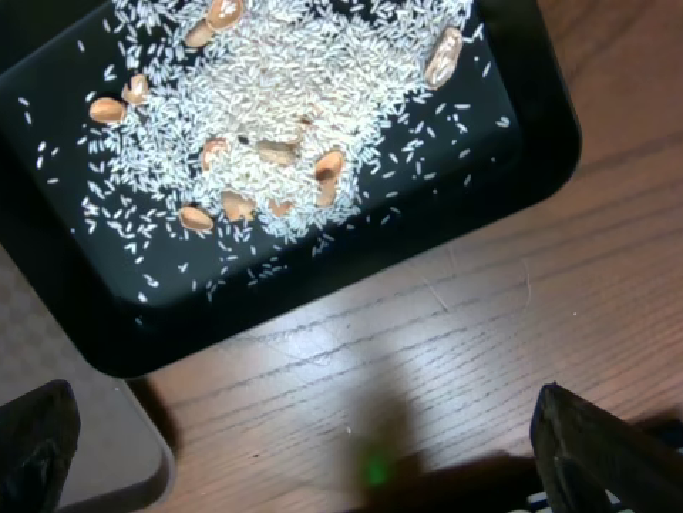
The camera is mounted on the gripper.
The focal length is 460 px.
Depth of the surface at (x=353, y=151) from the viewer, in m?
0.241
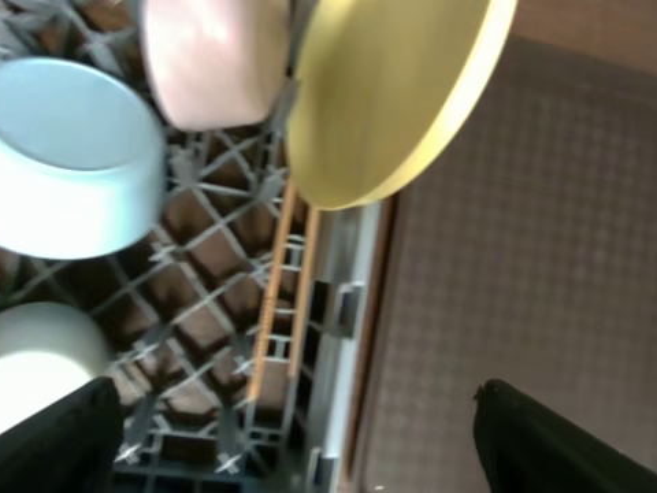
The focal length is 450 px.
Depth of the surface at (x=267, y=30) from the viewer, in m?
0.232
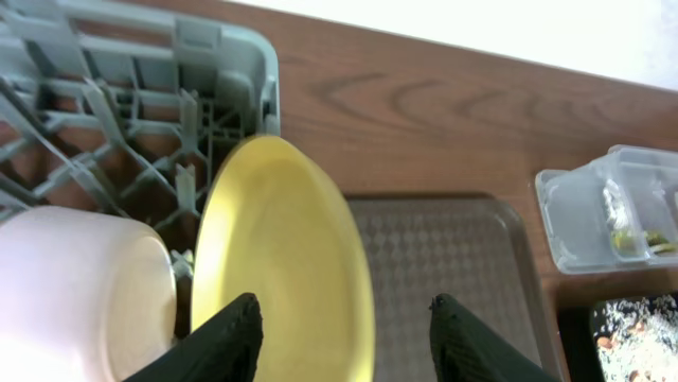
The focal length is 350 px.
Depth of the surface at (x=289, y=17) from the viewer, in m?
0.397
